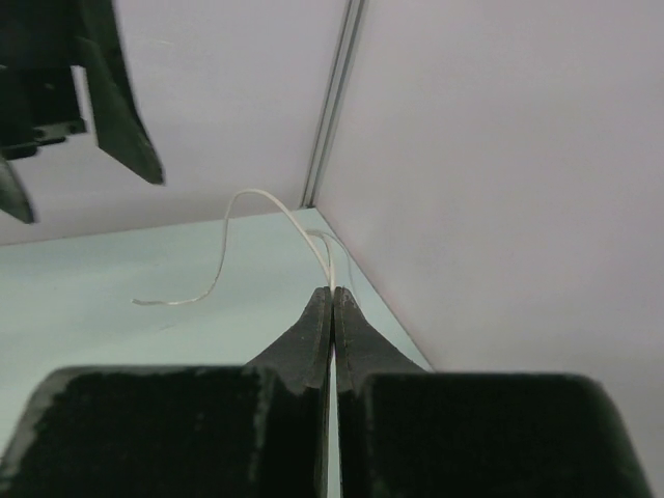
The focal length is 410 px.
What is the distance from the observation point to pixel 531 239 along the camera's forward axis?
20.42 inches

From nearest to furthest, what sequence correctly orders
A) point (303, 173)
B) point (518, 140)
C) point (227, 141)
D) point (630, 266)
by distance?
1. point (630, 266)
2. point (518, 140)
3. point (227, 141)
4. point (303, 173)

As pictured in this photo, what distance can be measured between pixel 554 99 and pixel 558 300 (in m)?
0.24

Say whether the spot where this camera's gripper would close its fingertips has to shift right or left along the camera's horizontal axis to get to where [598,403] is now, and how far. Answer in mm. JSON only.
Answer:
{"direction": "right", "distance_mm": 23}

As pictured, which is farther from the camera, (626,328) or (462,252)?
(462,252)

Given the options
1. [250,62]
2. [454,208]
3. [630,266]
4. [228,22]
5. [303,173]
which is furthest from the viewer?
[303,173]

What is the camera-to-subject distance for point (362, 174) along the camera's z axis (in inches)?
31.85

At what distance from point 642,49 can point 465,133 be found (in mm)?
224

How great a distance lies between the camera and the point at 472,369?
2.085ft

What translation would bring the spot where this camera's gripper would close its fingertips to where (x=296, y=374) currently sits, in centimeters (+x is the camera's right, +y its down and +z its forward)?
(-0.6, 0.6, -7.5)

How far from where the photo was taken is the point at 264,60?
0.74 metres

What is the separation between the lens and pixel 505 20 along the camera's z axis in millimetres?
506

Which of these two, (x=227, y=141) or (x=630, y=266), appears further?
(x=227, y=141)

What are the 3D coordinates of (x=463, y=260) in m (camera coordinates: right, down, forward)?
(0.194, 0.014, 0.621)

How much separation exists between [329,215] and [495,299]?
18.25 inches

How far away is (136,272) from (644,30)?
762 millimetres

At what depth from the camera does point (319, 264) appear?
0.83 meters

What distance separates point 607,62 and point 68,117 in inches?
19.54

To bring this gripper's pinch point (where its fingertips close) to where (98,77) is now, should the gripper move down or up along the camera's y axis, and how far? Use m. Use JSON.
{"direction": "up", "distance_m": 0.121}

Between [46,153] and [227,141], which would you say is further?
[227,141]

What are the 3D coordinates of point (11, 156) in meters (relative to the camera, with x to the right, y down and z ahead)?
(-0.200, -0.059, 0.247)

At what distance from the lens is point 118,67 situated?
239 millimetres

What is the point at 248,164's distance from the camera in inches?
34.18

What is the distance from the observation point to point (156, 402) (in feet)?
0.11

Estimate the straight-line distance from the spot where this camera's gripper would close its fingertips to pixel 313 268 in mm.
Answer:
674

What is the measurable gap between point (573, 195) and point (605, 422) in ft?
1.67

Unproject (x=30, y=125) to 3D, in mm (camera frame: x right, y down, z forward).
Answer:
(-190, -79, 249)
